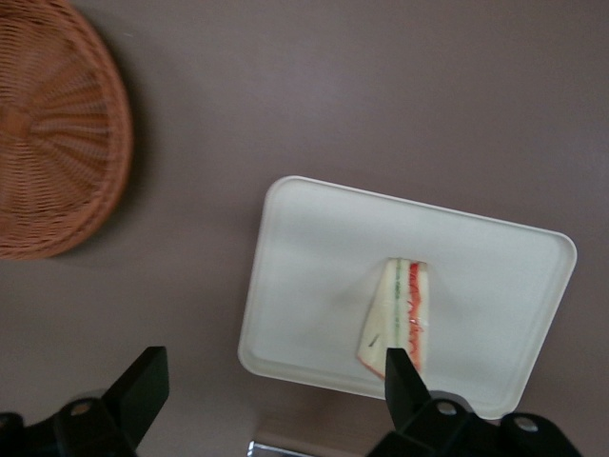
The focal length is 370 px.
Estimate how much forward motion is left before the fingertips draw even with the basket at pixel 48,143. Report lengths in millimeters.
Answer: About 276 millimeters.
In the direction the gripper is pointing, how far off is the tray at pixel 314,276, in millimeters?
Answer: About 291 millimeters.
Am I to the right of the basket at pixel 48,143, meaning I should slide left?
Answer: Yes.
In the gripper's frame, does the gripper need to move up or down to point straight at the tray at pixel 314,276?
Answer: Down.
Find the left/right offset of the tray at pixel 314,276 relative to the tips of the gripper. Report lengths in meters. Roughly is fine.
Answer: Right 0.02 meters.
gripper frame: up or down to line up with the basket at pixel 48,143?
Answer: Up.
